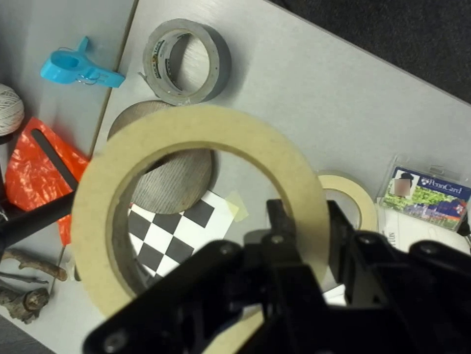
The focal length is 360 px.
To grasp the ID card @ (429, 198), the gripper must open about 54mm.
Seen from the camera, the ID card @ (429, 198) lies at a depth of 437mm.
